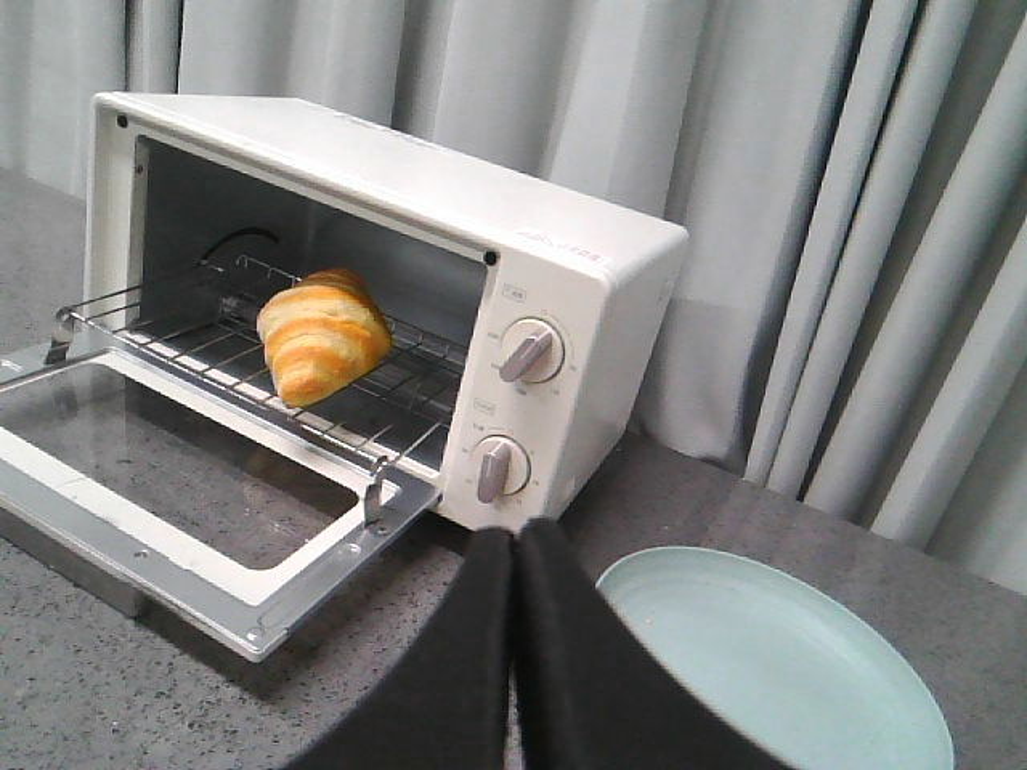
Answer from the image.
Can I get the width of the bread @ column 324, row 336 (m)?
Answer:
About 0.08 m.
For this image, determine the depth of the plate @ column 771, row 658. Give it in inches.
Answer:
About 19 in.
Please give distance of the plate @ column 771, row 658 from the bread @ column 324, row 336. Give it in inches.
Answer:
About 13 in.
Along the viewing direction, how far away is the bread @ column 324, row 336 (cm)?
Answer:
About 49 cm.
